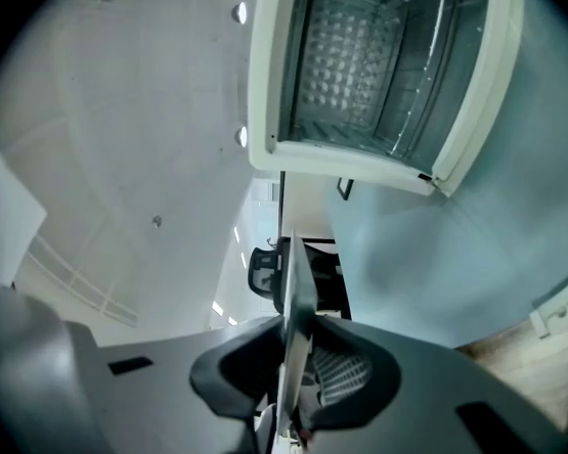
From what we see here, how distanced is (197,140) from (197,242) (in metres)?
2.39

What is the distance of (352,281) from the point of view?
0.43 m

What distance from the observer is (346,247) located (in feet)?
1.65

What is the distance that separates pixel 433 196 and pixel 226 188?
433.6 centimetres

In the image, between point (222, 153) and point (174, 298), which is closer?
point (174, 298)

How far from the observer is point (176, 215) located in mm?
2945

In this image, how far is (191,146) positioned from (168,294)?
3.10 metres

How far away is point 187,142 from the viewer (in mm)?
2995

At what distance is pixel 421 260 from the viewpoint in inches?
7.45

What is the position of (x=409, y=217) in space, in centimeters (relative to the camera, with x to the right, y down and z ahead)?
(22.7, -2.2, 22.8)

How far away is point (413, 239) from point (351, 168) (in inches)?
7.14

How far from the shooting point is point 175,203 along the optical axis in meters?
3.02

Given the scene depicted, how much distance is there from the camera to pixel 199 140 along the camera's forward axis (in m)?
3.30

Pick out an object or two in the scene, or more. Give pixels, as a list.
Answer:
- wire rack [355,61]

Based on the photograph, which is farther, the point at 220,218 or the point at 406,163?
the point at 220,218

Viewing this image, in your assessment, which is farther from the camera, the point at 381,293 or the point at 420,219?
the point at 381,293

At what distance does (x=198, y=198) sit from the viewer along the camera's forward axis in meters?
3.44

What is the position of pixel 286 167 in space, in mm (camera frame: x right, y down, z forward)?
(1, -63, 159)
